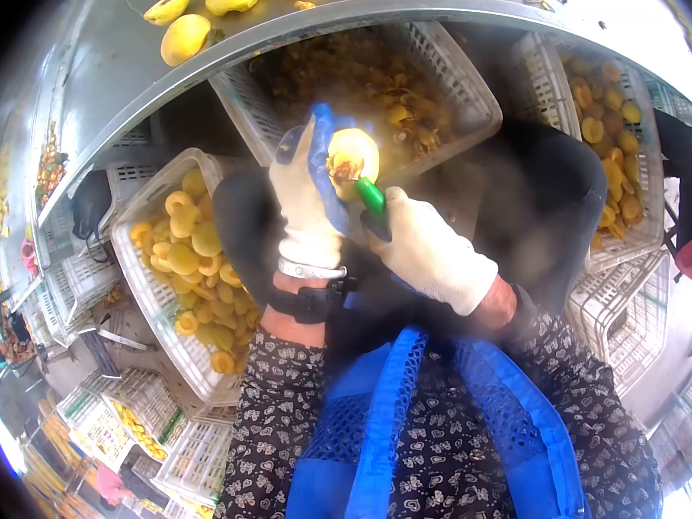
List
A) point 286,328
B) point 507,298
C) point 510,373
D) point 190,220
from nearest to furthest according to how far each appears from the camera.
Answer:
point 510,373, point 507,298, point 286,328, point 190,220

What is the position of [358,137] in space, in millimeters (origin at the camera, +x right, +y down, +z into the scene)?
(9, -111, 224)

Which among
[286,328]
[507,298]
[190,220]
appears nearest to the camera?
[507,298]

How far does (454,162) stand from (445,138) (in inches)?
4.85

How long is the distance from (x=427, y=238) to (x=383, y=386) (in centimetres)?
12.1

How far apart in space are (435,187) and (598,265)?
425 mm

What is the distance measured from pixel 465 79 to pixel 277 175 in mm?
331

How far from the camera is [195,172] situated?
0.416 metres

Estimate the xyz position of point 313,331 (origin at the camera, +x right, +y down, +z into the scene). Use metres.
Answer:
(-0.034, 0.072, 0.258)

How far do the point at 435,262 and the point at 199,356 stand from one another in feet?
2.231

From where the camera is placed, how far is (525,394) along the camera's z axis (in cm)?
13.1

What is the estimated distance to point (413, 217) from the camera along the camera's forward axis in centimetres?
21.2

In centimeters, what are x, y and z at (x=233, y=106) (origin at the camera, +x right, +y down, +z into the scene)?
(-18.6, -24.8, 35.1)

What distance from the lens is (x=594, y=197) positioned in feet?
0.558

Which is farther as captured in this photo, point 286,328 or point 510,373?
point 286,328

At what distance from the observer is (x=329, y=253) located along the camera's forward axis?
0.235 meters

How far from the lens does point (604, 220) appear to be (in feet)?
1.239

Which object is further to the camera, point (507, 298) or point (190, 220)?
point (190, 220)

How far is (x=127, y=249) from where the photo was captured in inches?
19.16

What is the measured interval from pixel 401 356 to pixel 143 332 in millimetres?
1135

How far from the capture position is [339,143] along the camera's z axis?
0.732ft

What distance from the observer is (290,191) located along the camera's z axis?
0.709ft
